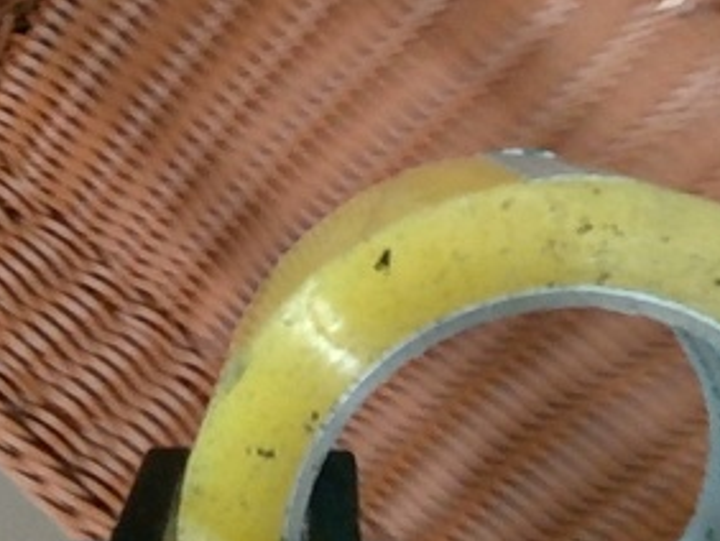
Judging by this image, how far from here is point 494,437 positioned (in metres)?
0.30

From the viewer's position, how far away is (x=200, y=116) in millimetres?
290

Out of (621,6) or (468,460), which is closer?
(621,6)

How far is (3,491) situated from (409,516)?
149mm

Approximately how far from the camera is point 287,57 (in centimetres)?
27.9

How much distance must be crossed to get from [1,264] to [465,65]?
0.492ft

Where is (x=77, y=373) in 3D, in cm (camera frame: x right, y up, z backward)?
(-8.3, -3.0, -29.1)

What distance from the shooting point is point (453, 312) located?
13.4 centimetres

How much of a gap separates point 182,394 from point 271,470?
17.4cm

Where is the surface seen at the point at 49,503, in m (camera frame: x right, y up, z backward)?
(-0.085, -0.063, -0.272)

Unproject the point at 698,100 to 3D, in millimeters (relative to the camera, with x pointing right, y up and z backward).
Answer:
(87, 44, -255)

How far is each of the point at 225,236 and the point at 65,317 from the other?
54 millimetres

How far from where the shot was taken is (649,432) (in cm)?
28.5

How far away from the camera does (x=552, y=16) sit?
25.8cm

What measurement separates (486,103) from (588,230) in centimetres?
14.1

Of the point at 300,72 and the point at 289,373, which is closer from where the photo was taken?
the point at 289,373

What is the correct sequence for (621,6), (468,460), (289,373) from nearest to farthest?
(289,373) < (621,6) < (468,460)

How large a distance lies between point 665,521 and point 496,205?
18.9cm

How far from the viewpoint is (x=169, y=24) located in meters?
0.28

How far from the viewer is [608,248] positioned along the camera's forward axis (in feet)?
0.44

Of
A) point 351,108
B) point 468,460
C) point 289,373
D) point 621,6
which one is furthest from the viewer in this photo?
point 468,460

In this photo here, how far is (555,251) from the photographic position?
13.3 centimetres
